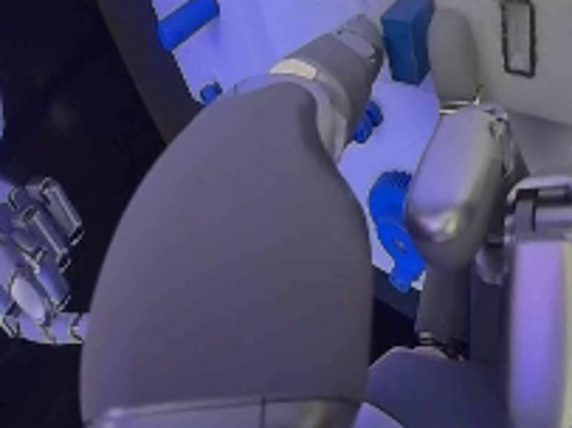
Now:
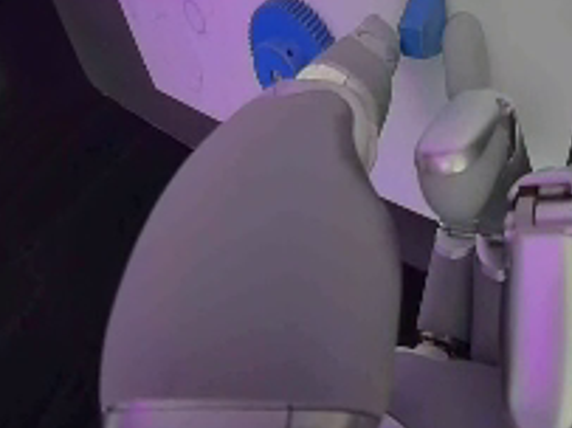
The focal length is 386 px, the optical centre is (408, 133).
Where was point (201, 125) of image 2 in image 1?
hidden
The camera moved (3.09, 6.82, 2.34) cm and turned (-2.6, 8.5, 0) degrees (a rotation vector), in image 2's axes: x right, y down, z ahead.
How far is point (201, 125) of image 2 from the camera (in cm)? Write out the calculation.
In image 1: hidden, so can't triangulate
Depth ≈ 34.9 cm
